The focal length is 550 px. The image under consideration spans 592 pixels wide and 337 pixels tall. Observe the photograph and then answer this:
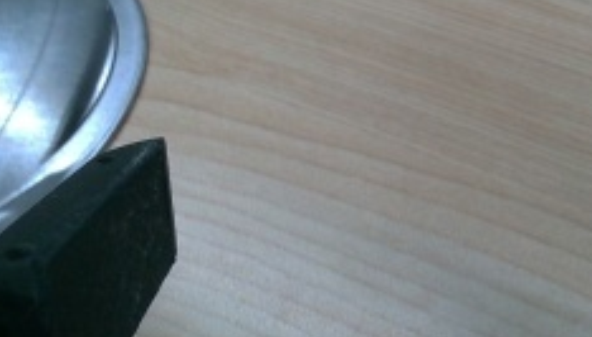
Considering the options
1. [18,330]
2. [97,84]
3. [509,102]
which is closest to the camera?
[18,330]

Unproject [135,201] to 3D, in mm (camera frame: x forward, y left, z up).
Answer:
(85, 24, -5)

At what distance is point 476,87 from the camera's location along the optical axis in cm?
16.8

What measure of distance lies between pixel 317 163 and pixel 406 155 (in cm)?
2.6

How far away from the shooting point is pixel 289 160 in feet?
0.535

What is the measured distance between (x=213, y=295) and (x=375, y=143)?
0.062 m

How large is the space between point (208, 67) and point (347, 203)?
2.74 inches

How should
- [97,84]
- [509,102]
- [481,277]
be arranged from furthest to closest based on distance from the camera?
[97,84] > [509,102] > [481,277]

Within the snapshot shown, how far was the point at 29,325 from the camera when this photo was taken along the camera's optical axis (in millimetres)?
65

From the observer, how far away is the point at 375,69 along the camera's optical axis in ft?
0.579

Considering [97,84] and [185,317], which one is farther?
[97,84]

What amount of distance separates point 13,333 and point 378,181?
106mm

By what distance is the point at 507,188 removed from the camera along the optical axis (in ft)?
0.487

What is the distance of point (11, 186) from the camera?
0.169 metres

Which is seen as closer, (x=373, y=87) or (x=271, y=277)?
(x=271, y=277)

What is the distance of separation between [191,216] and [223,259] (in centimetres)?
1.7

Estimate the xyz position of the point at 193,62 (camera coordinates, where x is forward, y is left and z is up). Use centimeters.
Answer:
(18.8, 3.4, 3.6)

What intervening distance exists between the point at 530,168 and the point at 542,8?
0.066 meters

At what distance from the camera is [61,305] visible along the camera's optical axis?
6.8 centimetres

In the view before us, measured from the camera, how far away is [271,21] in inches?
7.62

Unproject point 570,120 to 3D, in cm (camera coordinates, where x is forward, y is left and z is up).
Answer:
(15.7, -8.3, 1.4)

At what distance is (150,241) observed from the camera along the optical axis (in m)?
0.091

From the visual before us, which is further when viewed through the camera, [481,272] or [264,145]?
[264,145]
